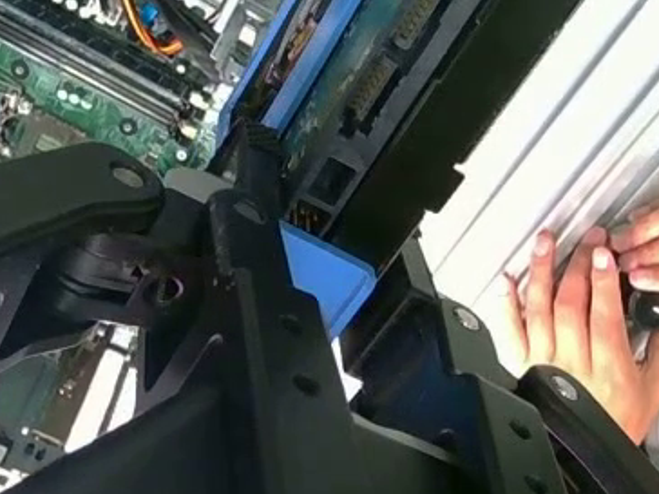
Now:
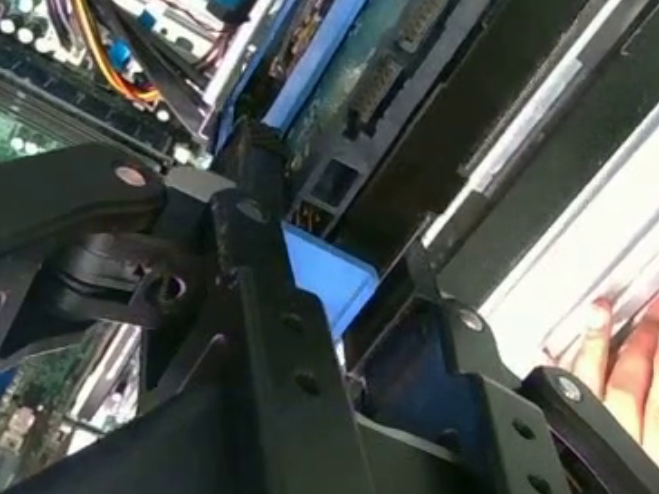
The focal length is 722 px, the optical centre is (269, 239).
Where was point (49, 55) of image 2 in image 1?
[91, 19]
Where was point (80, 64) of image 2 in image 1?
[115, 26]
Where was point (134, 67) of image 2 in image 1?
[159, 25]
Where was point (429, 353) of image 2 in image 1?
on the gripper
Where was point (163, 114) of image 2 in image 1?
[181, 68]
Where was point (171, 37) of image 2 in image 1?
[187, 5]
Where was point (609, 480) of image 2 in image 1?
on the gripper
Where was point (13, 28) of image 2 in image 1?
out of view
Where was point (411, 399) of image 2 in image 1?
on the gripper
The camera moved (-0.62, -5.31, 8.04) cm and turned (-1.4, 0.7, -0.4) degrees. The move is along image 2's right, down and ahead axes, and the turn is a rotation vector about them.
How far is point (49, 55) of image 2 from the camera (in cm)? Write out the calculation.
Match in image 1: (91, 19)
Lens distortion: small
With the camera's turn undone = (91, 19) rotated by (1.4, -0.7, 0.4) degrees = (82, -2)
Shift in y = -2 - 55 = -57 px
Pixels from centre = -2 - 239 = -241 px
Depth = (focal length * move down - pixels from centre * move ahead) / shift = (722 * (-5.31) - (-241) * 8.04) / (-57) = (-3833.82 - (-1937.64)) / (-57) = -1896.18 / (-57) = 33.3 cm
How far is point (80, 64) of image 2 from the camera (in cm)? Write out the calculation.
Match in image 1: (115, 26)
Lens distortion: small
With the camera's turn undone = (115, 26) rotated by (1.4, -0.7, 0.4) degrees = (106, 5)
Shift in y = 5 - 64 = -59 px
Pixels from centre = 5 - 239 = -234 px
Depth = (focal length * move down - pixels from centre * move ahead) / shift = (722 * (-5.31) - (-234) * 8.04) / (-59) = (-3833.82 - (-1881.36)) / (-59) = -1952.46 / (-59) = 33.1 cm
